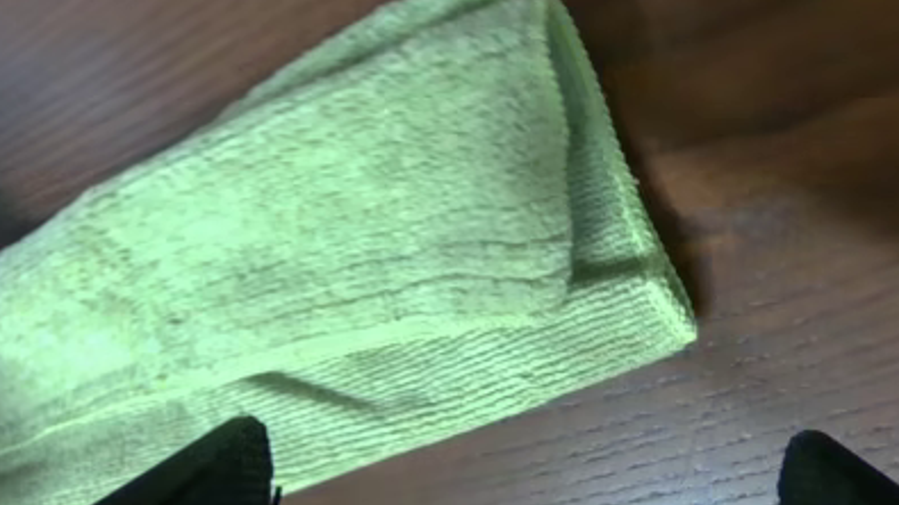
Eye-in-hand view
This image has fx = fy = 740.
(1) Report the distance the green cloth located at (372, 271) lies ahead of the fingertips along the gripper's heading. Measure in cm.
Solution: 8.3 cm ahead.
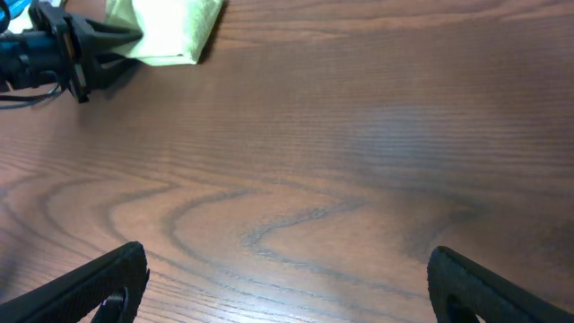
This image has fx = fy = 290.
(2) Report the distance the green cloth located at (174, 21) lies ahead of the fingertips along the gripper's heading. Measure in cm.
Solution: 31.6 cm ahead.
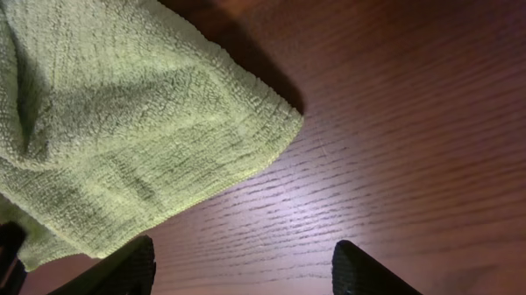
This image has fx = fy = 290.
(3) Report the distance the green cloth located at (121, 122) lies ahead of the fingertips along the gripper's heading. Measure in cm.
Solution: 7.6 cm ahead.
